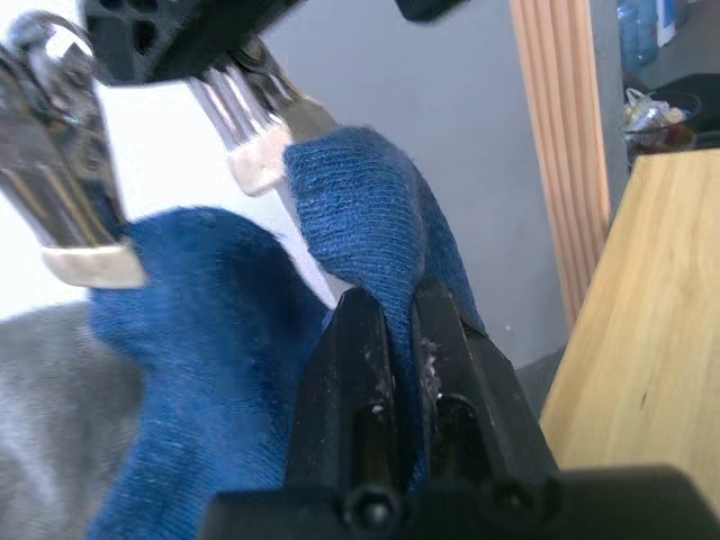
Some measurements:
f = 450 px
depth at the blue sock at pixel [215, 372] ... 0.089 metres
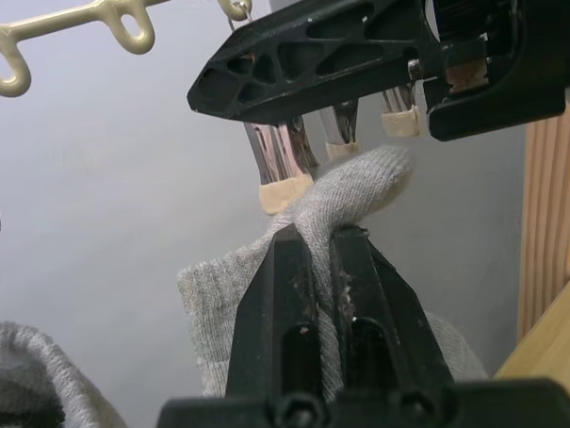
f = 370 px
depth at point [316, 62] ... 0.098 metres
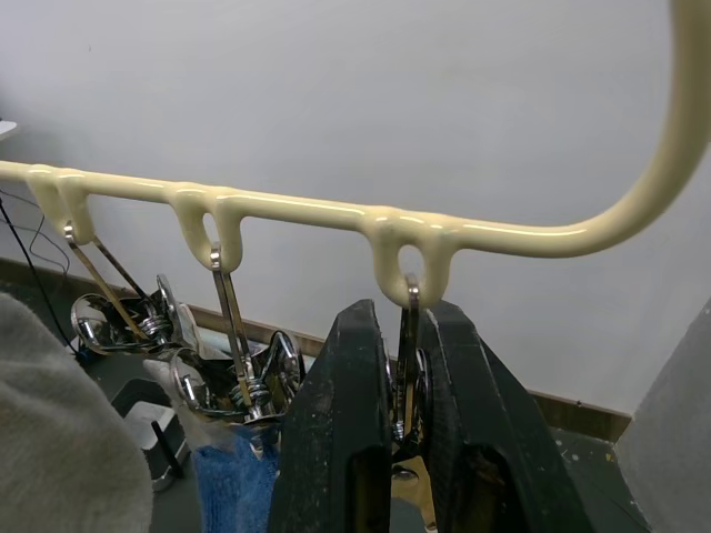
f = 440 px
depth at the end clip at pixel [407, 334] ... 0.092 metres
